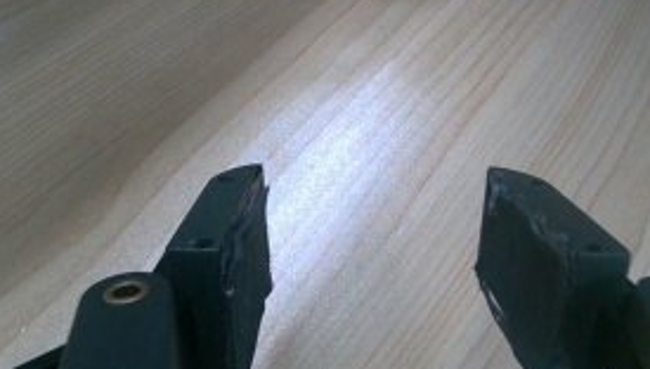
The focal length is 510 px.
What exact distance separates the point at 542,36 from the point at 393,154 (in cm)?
8.6

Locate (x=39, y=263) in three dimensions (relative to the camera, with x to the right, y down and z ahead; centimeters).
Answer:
(-7.9, 2.2, 14.3)

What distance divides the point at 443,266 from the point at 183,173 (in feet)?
0.275

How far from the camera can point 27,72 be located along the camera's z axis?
0.177 metres

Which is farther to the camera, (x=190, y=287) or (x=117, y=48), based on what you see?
(x=117, y=48)

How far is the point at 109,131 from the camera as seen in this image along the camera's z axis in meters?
0.167

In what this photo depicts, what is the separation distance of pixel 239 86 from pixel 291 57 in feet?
0.073

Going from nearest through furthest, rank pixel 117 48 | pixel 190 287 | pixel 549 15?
pixel 190 287
pixel 117 48
pixel 549 15

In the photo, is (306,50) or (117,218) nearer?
(117,218)

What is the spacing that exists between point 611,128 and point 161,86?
0.517ft

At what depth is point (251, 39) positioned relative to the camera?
7.51 inches

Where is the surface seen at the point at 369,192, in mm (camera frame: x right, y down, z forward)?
(14, 3, 161)

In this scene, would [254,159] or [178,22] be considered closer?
[254,159]

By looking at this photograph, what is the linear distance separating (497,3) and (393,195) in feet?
0.337

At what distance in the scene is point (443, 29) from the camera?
0.655 feet

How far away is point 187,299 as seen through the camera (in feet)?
0.252

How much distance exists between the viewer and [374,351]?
5.34 inches

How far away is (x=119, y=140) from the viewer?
16.5cm

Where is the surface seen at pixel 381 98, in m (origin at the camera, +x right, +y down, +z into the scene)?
(0.020, -0.030, 0.181)

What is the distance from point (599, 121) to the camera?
0.182m

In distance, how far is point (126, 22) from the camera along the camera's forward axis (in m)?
0.191

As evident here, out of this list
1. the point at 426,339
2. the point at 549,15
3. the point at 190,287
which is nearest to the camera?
the point at 190,287
